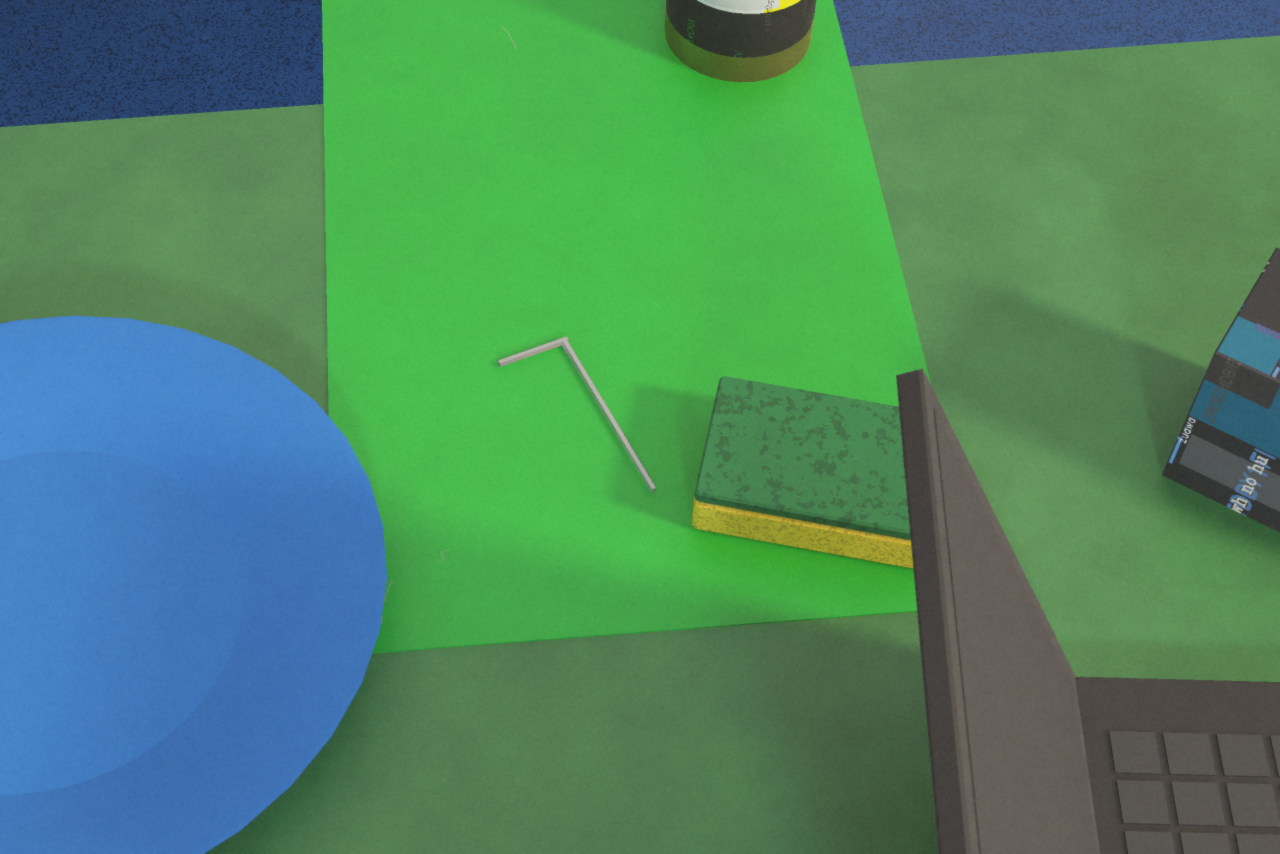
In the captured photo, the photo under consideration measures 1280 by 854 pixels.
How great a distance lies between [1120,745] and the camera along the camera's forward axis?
2.205 feet

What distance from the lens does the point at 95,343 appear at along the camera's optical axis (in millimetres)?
758

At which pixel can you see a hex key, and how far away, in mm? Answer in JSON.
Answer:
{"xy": [595, 395], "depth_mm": 770}

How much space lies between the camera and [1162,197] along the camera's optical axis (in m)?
0.85

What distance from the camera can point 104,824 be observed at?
64.3 centimetres

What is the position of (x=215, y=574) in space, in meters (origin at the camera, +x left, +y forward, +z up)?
(0.157, 0.712, -0.055)

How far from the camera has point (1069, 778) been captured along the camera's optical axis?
0.62m

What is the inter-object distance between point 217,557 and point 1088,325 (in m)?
0.37

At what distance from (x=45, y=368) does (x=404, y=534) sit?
0.16m

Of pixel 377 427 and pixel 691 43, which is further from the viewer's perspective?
pixel 691 43

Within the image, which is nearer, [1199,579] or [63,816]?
[63,816]

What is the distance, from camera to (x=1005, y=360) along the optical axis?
793 millimetres

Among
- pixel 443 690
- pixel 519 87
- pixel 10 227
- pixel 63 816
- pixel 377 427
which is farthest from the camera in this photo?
pixel 519 87

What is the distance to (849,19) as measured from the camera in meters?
1.89

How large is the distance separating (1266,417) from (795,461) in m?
0.17

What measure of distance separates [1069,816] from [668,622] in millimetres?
171

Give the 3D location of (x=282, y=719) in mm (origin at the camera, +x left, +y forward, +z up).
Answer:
(123, 664, -101)

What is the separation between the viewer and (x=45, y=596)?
70.4cm
